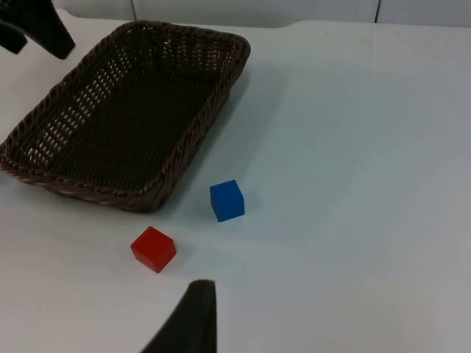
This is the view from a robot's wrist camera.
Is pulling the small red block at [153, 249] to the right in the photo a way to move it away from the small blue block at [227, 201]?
no
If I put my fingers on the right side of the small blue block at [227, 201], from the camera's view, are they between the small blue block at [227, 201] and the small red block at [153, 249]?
no
